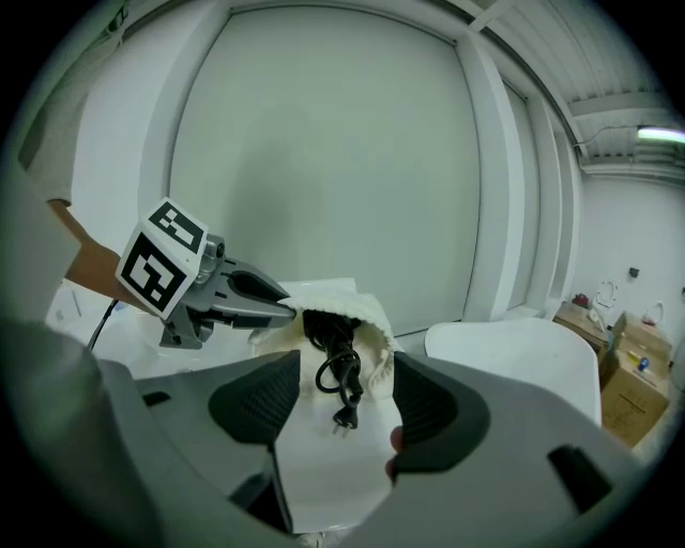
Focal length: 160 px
What's the length of the vector from the surface at (313,407) to the surface at (208,326)? A rough figure will do.
=> 16 cm
Which is closer to where the photo was taken from, the surface at (290,185) or the surface at (354,265)?
=> the surface at (290,185)
How far into the scene is the surface at (322,153), counting from the camera? A rough figure will do.
=> 53 cm
How much distance separates the camera from the surface at (495,239)? A rough figure will do.
=> 71 cm
What's the camera's distance to the surface at (208,326)? A rough figure will do.
=> 15 cm
What is the distance between the camera and the surface at (313,407)? A rough figure will do.
=> 17 cm
At what distance from the camera does the surface at (269,261) appear? A rough figure will do.
=> 59 cm
